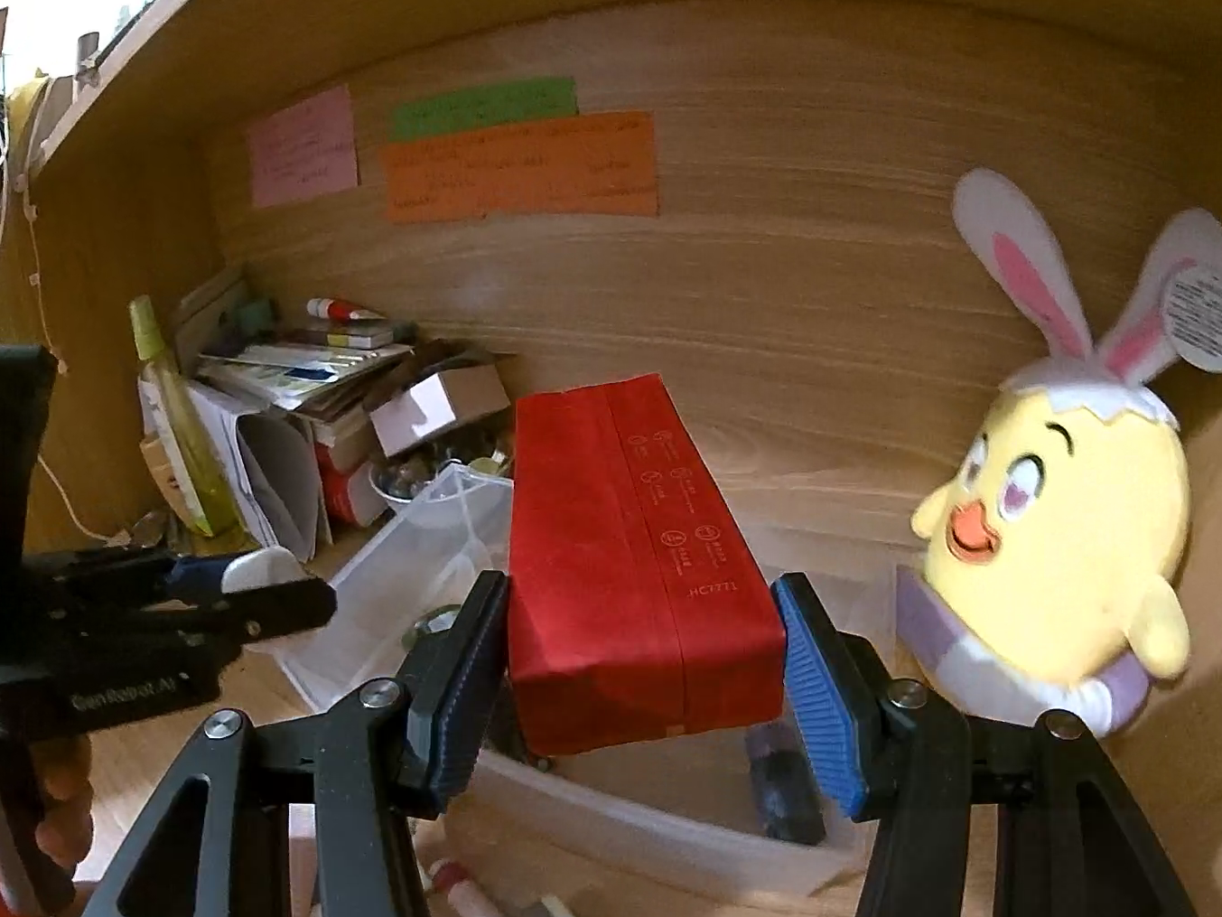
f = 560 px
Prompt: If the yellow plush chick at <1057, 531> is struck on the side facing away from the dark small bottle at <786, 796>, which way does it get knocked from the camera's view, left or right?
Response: left

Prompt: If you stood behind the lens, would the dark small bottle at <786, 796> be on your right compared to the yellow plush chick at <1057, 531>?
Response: no

